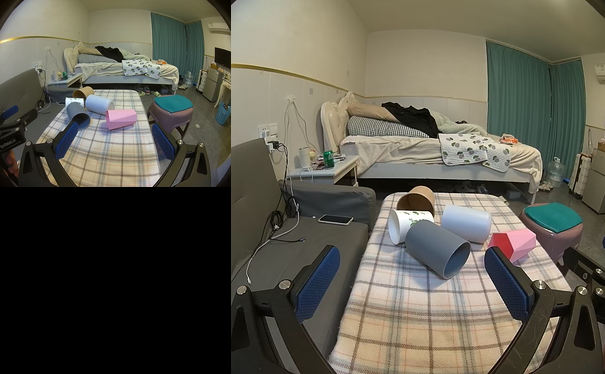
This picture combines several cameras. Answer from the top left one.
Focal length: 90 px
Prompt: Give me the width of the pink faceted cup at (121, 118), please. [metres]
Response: 0.058 m

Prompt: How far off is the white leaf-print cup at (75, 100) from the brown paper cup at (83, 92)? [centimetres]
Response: 5.4 cm

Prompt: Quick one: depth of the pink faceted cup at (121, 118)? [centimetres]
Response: 26.5 cm

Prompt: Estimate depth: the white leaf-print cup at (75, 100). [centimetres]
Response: 35.8 cm

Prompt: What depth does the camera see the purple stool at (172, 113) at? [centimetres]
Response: 41.4 cm

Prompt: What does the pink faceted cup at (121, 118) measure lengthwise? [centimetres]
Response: 10.7 cm

